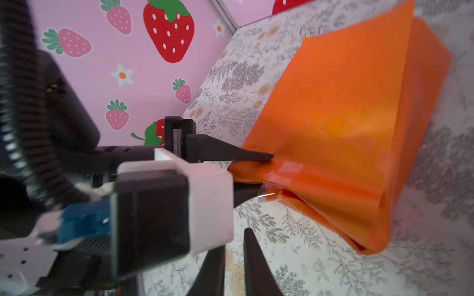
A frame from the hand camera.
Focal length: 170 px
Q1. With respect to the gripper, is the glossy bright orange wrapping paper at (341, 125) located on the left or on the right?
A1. right

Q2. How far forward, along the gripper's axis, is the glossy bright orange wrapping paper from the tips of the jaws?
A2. 74 millimeters

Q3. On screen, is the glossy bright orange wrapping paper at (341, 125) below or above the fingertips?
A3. above

